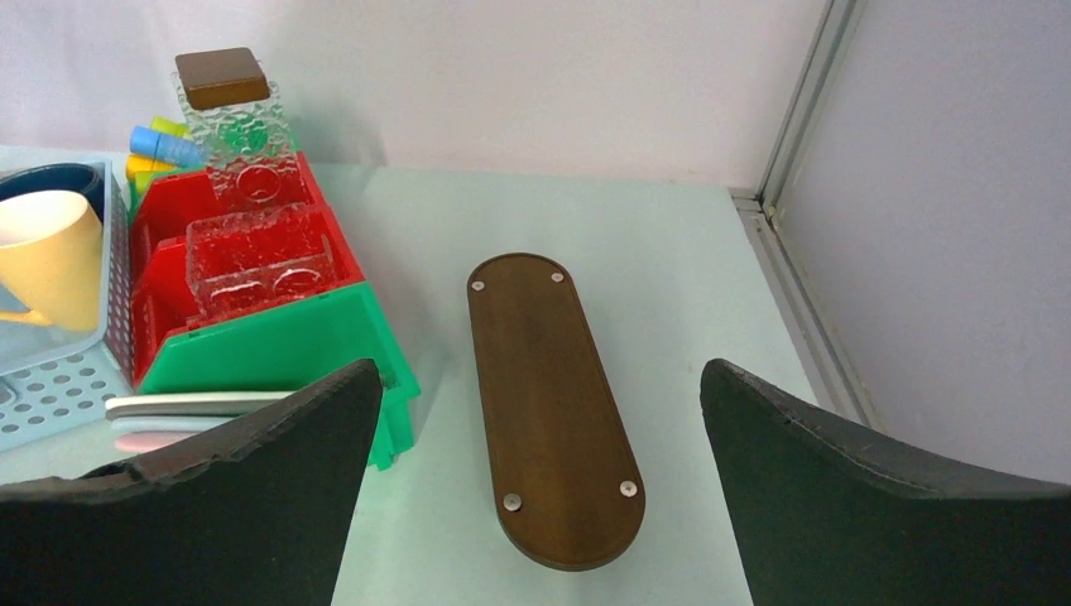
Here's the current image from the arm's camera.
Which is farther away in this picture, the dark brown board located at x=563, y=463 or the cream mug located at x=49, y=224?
the cream mug
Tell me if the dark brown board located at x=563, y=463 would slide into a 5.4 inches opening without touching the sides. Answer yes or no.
yes
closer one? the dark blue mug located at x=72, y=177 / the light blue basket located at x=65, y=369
the light blue basket
